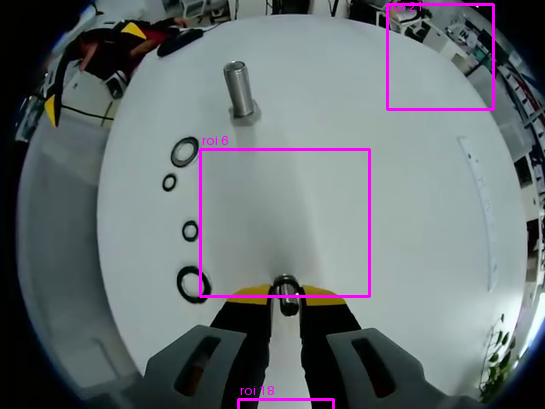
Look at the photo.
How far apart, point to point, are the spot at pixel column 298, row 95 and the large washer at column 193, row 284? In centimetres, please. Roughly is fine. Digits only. 22
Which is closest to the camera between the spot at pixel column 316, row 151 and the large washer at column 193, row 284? large washer at column 193, row 284
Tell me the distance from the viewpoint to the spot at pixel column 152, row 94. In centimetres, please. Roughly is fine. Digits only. 19
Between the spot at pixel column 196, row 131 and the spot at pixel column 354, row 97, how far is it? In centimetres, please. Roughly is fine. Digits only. 19
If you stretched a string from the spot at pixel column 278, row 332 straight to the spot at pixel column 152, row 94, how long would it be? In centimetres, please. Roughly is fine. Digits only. 35
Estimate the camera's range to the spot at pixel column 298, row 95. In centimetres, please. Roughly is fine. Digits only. 18
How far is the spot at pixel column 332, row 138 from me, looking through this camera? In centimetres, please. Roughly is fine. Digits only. 16
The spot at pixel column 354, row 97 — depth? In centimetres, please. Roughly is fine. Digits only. 18
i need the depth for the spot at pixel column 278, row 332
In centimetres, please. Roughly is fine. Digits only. 13
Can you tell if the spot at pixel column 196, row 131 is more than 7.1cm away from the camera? yep
